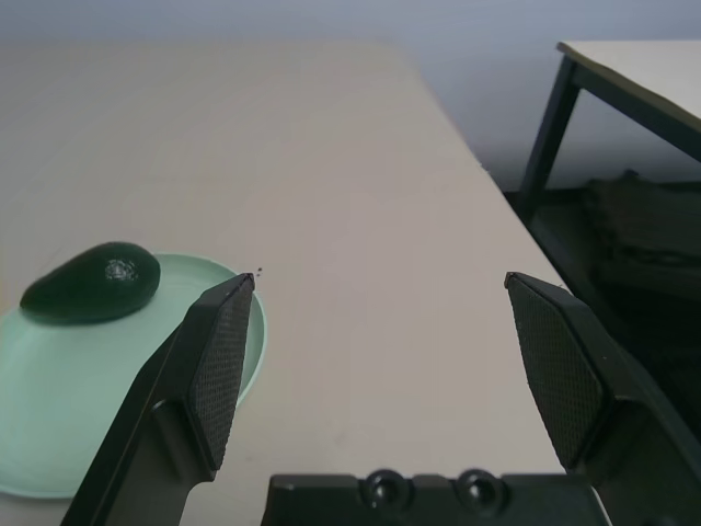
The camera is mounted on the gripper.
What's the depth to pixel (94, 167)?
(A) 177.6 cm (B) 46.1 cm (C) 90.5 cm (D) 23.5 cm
(B)
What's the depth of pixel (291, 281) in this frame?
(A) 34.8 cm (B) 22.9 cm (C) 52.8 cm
(A)
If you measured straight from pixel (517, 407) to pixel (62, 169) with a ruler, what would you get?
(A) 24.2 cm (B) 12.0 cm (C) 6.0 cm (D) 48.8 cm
(D)
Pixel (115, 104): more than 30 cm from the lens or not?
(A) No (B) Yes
(B)
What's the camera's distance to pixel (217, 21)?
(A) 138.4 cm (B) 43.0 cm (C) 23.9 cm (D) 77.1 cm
(D)
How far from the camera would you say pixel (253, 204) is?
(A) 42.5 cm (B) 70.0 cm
(A)
